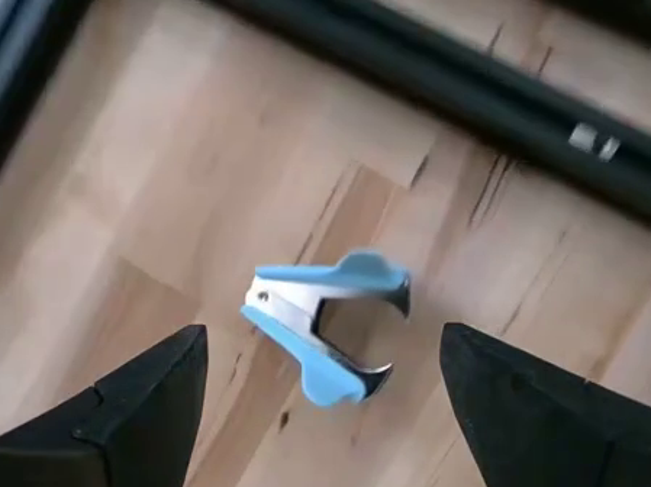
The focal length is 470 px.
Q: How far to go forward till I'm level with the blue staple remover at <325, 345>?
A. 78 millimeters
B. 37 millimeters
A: B
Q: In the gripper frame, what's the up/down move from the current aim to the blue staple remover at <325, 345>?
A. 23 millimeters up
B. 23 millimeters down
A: B
